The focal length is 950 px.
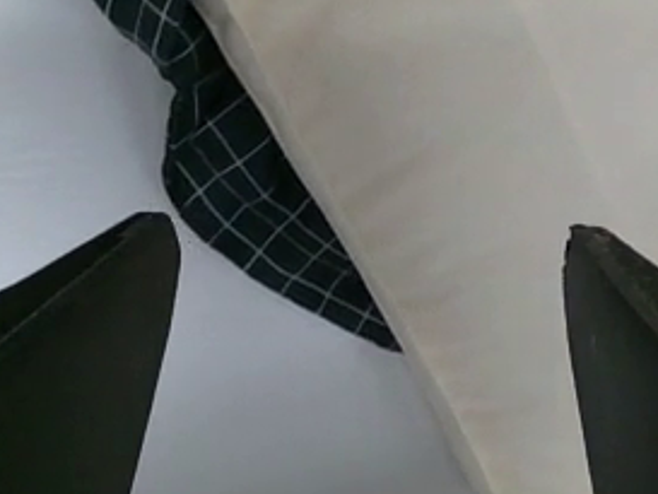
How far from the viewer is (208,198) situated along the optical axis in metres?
0.316

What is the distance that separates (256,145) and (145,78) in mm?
43

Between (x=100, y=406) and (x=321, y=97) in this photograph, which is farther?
(x=321, y=97)

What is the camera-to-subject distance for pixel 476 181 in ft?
0.924

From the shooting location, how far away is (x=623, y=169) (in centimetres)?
28.9

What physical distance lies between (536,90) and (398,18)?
0.048 m

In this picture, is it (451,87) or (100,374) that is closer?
(100,374)

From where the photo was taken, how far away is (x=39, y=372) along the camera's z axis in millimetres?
99

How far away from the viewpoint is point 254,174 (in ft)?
1.025

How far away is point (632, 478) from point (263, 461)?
271 mm

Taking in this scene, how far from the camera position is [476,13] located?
26.1 cm

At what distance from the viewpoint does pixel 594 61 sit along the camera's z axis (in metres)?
0.273

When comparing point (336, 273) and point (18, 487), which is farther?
point (336, 273)

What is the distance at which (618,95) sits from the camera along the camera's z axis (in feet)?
0.913

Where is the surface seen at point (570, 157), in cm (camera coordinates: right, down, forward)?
(7.5, -2.7, 28.3)

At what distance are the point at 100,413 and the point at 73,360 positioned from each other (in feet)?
0.042

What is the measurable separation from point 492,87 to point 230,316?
0.131m

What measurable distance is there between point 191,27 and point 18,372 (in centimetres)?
19.7

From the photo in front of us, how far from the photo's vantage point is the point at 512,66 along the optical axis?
268mm

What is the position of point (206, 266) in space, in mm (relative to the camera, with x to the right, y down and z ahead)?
(-42, 6, 334)

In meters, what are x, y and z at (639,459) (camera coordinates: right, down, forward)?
(0.034, 0.023, 0.101)
